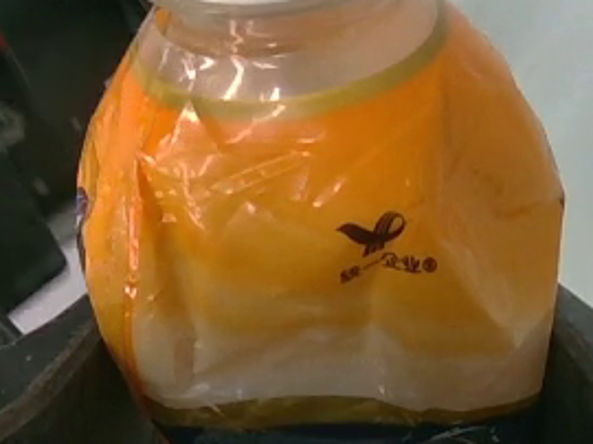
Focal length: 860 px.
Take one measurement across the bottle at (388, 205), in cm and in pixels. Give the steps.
Actual span ~ 5.6 cm
Edge pixels: (80, 205), (563, 205)
Apparent span = 563 - 80 = 483 px
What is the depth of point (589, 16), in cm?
59.6
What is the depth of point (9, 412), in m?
0.082
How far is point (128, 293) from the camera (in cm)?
9.3
